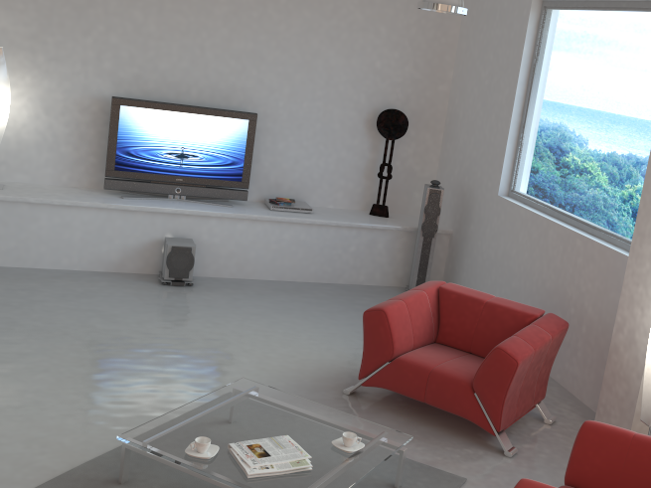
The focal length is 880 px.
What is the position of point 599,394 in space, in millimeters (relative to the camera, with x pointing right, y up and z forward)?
(2009, -1101, 6366)

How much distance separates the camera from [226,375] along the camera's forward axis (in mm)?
6251

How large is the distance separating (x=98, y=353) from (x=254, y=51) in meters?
3.65

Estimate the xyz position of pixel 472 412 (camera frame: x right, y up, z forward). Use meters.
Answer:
(0.94, -1.08, 5.59)

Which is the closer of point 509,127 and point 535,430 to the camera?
point 535,430

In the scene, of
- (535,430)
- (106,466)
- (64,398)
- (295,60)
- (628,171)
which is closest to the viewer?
(106,466)

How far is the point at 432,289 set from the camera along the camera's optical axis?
644cm

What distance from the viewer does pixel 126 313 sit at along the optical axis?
7.24 m

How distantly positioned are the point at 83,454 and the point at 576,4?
5.13 m

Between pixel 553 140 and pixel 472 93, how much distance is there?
154 centimetres

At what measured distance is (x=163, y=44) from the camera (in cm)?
846

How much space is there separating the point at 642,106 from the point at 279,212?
148 inches

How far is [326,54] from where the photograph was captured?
8.88 metres

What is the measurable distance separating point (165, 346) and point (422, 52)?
4318 mm

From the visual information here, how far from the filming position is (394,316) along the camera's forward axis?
595 cm

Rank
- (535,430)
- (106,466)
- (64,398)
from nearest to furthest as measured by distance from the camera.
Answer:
(106,466) → (64,398) → (535,430)

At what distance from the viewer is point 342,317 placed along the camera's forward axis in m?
7.85

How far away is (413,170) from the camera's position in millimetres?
9450

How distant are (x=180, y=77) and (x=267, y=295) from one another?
2.29m

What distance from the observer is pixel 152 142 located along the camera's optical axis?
843 centimetres

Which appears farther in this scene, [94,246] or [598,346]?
[94,246]

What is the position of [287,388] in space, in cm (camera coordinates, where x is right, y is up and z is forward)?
(-26, -99, 616)

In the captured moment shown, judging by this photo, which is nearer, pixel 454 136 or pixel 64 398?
pixel 64 398
